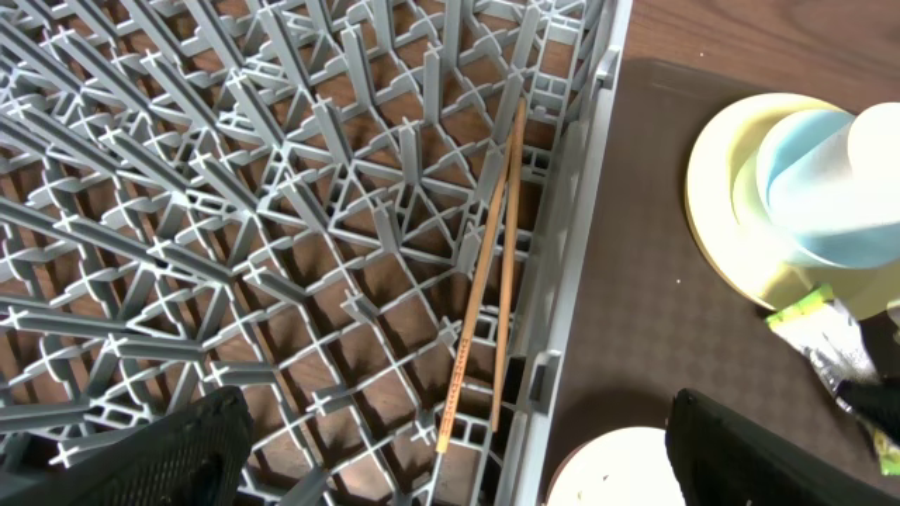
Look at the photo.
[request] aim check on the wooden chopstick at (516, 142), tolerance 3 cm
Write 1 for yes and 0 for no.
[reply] 0
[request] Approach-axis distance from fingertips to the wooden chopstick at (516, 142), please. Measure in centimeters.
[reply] 26.3 cm
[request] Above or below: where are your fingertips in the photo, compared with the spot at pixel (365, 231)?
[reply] below
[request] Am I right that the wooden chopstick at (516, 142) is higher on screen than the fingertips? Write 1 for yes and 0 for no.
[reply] 1
